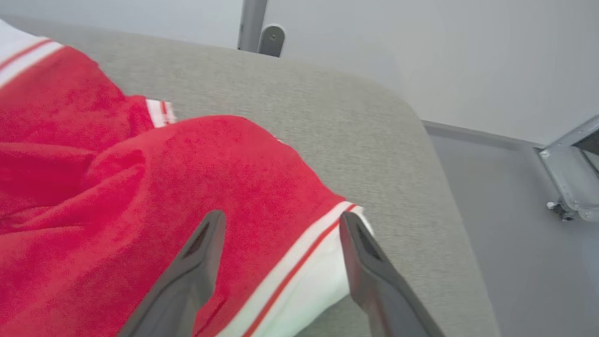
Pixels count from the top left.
the depth at the surface at (101, 55)? Report lengths in cm.
Answer: 26.9 cm
Tell me the distance between the surface at (407, 184) and the surface at (164, 287). Report lengths in cm.
Answer: 28.0 cm
checking depth order, the surface at (106, 31) or the surface at (252, 280) nearer the camera?
Answer: the surface at (252, 280)
